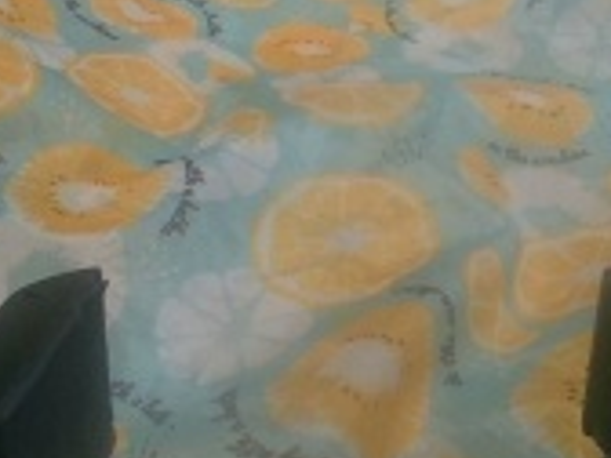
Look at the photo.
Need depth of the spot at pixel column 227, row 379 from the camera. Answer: 19.2 centimetres
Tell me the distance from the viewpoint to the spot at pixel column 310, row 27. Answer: 35.1 centimetres
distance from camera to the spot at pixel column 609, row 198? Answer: 24.0 centimetres
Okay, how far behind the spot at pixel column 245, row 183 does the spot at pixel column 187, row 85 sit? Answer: 6.1 centimetres
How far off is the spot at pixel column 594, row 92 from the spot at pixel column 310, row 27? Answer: 12.7 centimetres
